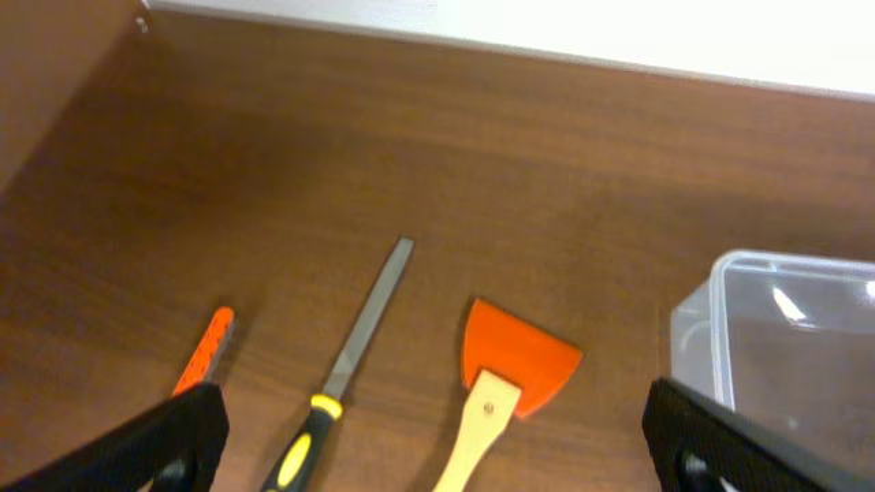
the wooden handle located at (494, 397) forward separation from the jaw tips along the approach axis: 18.7 cm.
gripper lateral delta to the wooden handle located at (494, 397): Right 4.3 cm.
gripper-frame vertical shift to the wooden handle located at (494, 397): Down 18.4 cm.
